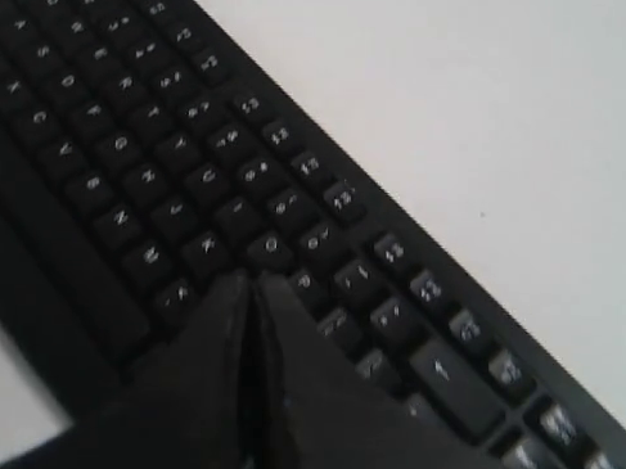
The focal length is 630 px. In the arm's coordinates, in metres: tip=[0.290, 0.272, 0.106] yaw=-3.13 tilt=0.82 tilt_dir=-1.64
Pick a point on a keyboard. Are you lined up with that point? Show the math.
Keyboard: pixel (100, 153)
Going straight down, the gripper lands at: (205, 421)
Error right in the picture ~ -0.046 m
Error up in the picture ~ 0.096 m
Picture right, in the arm's axes = (cos(yaw), sin(yaw)) = (cos(-3.13), sin(-3.13)) = (-1.000, -0.012)
Picture up, in the arm's axes = (-sin(yaw), cos(yaw)) = (0.012, -1.000)
Move = error right * picture right + error up * picture up = -0.046 * (-1.000, -0.012) + 0.096 * (0.012, -1.000) = (0.047, -0.095) m
Goal = tip + move = (0.290, 0.272) + (0.047, -0.095) = (0.337, 0.177) m
Distance to move = sqrt(0.047**2 + (-0.095)**2) = 0.106 m
Lined up (within 0.02 m)? 0.106 >= 0.02, so no
